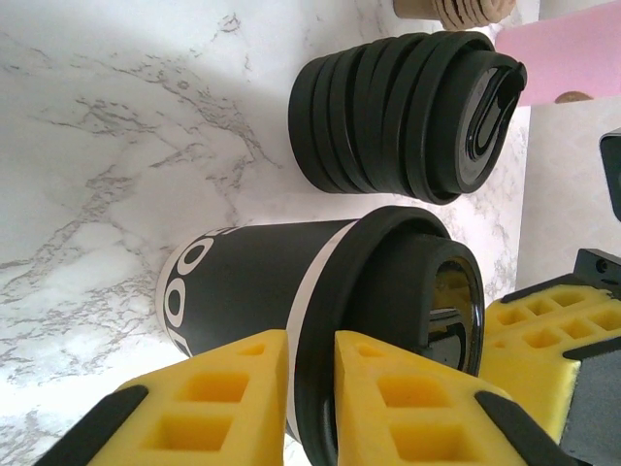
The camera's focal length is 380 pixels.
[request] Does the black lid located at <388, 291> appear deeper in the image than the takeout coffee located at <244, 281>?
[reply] no
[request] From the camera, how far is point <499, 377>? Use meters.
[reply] The camera is 0.137m from point <499, 377>.
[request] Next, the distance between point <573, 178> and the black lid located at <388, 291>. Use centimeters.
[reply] Straight line: 73.9cm.
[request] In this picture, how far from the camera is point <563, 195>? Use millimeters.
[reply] Looks like 684mm.
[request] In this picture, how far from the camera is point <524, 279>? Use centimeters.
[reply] Roughly 71.9cm.
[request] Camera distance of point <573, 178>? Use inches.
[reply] Its depth is about 26.6in.
